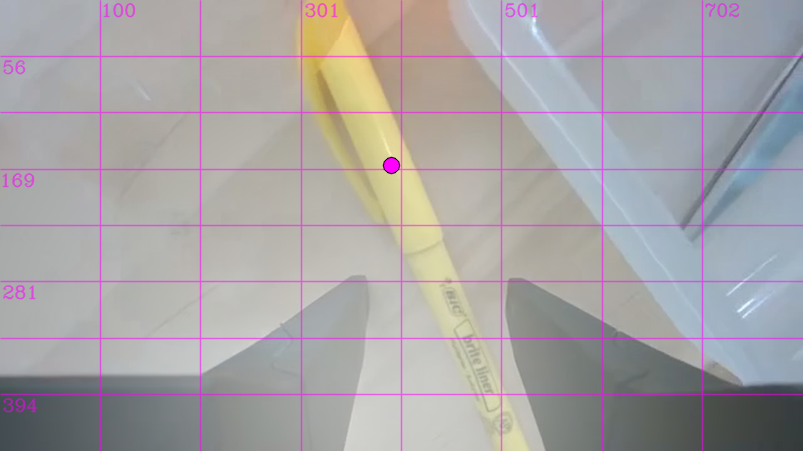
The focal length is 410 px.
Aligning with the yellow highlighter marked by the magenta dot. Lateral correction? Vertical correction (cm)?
left 1.3 and up 3.8
